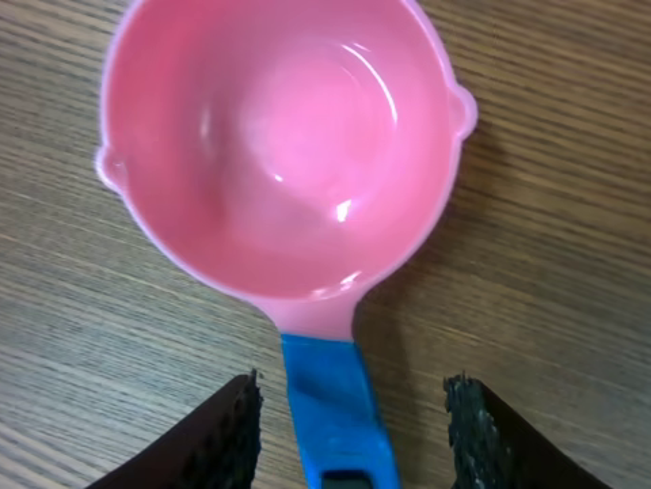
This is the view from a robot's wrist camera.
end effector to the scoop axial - 53 mm
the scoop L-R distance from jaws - 20 mm left
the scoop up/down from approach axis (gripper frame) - 51 mm up
